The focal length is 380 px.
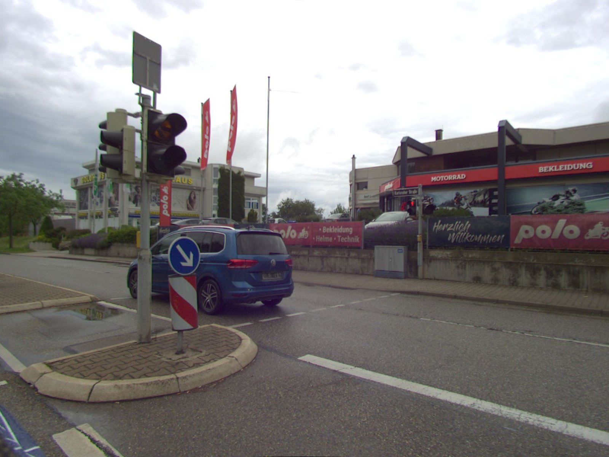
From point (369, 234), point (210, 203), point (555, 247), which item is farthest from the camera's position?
point (210, 203)

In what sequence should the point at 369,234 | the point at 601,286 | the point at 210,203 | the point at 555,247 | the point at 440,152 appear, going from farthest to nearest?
1. the point at 210,203
2. the point at 440,152
3. the point at 369,234
4. the point at 555,247
5. the point at 601,286

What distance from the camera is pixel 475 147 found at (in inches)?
1285

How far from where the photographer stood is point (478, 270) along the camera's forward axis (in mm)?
11620

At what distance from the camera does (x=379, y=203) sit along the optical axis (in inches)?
1599

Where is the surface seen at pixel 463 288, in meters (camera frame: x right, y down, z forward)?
(4.55, 1.66, 10.92)

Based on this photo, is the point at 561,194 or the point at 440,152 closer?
the point at 561,194

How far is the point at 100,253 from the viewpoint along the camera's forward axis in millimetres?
28969

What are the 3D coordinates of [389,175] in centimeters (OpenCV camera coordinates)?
(894, -542, 4004)

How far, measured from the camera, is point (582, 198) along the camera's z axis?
23630mm

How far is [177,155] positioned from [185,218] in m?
56.0

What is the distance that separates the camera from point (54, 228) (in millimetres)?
60255

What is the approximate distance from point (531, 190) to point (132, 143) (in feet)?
89.1

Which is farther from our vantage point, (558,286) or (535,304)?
(558,286)

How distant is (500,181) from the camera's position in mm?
26112

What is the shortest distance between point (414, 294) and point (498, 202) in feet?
64.1

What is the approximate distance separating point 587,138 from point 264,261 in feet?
109

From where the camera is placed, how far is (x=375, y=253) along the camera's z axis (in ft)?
46.0

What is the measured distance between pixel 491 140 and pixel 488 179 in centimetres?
702

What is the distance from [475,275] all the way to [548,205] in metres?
13.9

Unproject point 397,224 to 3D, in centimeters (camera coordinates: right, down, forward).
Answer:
(348, -13, 1421)

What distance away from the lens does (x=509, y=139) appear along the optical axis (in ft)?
102

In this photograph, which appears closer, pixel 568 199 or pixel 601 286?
pixel 601 286
